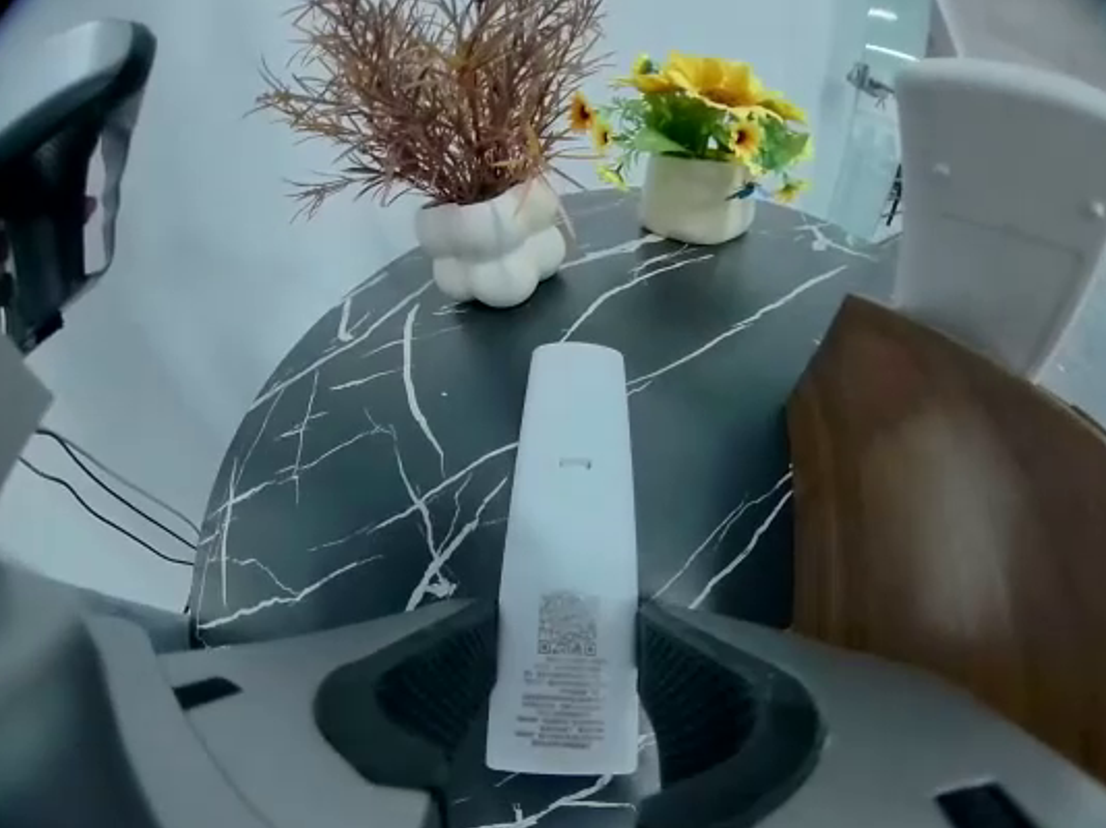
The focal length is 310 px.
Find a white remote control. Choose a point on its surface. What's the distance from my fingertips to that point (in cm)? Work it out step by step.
Where the fingertips would meet: at (550, 599), depth ≈ 10.7 cm
White remote control: at (574, 526), depth ≈ 10.5 cm
Ahead = object depth − fingertip depth = 10.5 − 10.7 = -0.2 cm
Right of the fingertips ≈ 0.9 cm
Down from the fingertips ≈ -2.8 cm
Straight-line distance = √(ahead² + right² + down²) = √((-0.2)² + 0.9² + (-2.8)²) = 2.9 cm
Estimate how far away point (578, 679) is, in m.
0.082
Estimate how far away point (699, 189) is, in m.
0.214
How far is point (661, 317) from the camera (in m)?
0.205
